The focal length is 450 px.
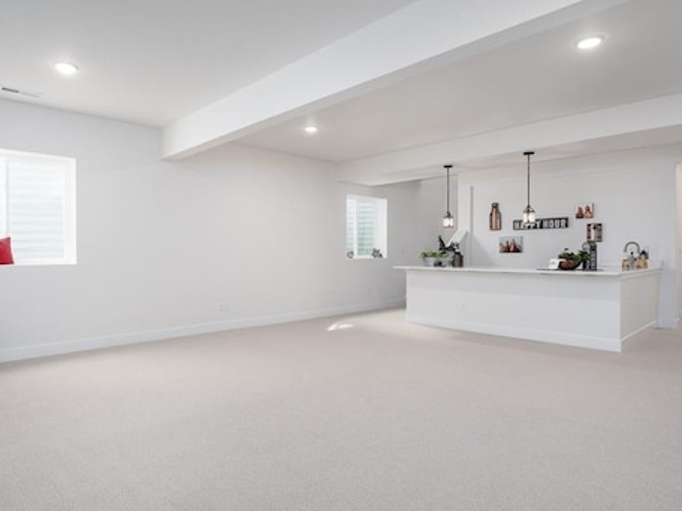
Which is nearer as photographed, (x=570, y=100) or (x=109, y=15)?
(x=109, y=15)

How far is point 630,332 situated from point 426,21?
494 centimetres

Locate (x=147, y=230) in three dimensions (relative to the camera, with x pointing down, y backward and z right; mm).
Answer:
(-299, -5413, -2359)

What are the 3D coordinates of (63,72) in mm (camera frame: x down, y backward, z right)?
(-1547, -3732, -2348)

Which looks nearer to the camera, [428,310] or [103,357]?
[103,357]

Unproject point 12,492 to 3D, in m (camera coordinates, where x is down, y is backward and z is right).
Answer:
(1.11, -2.07, -1.55)

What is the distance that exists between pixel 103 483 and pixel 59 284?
3.28 meters

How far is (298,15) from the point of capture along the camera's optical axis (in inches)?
116

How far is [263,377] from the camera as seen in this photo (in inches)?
156

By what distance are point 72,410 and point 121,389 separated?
47 centimetres

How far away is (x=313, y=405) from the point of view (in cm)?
327

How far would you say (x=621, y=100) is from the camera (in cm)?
467

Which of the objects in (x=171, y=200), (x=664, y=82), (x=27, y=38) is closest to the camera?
(x=27, y=38)

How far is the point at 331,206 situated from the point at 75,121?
405 centimetres

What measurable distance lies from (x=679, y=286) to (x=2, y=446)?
9343 millimetres

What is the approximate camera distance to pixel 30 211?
15.6 feet

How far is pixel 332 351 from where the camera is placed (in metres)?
4.96

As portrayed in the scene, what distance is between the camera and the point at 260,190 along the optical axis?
21.9ft

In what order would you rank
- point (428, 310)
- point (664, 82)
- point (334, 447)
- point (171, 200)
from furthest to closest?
point (428, 310) → point (171, 200) → point (664, 82) → point (334, 447)

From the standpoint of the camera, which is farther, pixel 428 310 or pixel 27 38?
pixel 428 310

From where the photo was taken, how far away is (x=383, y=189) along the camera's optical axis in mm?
8775

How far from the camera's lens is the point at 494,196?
324 inches

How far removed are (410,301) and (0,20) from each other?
5.76 metres
